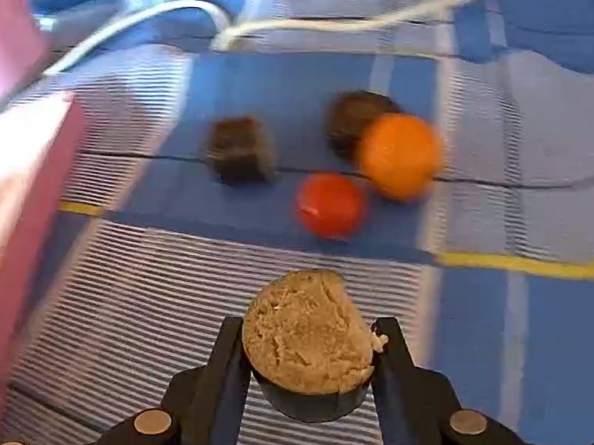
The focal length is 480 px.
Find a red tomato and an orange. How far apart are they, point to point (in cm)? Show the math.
Red tomato: at (329, 201), depth ≈ 20.2 cm
Orange: at (398, 148), depth ≈ 20.0 cm
Difference in the image plane ≈ 3.7 cm
Depth difference = 20.2 - 20.0 = 0.2 cm
Total distance = sqrt(difference in the image plane^2 + depth difference^2) = sqrt(3.7^2 + 0.2^2) = 3.7 cm
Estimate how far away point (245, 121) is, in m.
0.230
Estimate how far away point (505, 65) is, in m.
0.264
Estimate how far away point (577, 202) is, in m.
0.195
